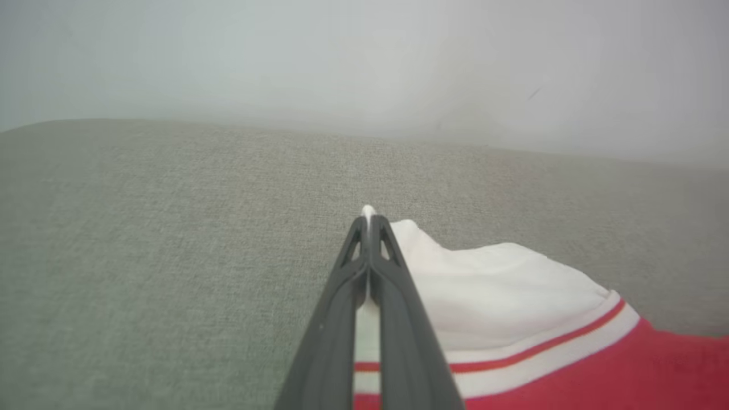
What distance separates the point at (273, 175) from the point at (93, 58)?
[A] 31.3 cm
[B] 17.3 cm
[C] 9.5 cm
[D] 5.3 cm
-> A
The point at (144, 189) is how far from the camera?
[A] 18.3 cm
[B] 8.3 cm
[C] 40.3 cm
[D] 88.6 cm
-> A
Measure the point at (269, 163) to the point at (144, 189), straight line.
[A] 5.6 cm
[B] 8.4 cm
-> B
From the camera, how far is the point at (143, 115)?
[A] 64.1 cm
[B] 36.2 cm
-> B
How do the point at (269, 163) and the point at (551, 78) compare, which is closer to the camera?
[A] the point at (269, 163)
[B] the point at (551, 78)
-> A
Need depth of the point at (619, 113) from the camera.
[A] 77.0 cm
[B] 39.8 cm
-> B
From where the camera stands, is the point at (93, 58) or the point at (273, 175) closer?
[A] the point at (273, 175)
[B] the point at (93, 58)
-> A
